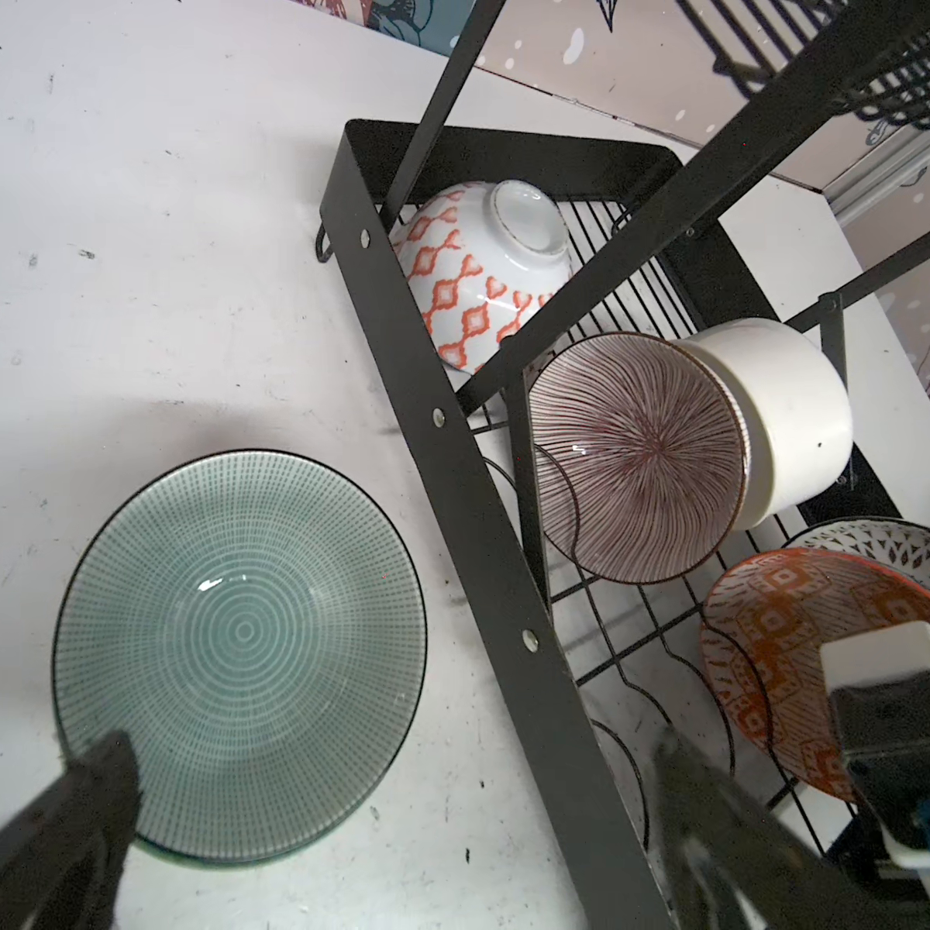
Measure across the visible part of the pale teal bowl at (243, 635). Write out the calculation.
True span ≈ 11.1 cm
Edges: (117, 510), (368, 798)
Apparent span = √((368 - 117)² + (798 - 510)²) = 382 px
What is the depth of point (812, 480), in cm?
26.0
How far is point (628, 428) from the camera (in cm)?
28.5
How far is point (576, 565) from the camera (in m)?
0.268
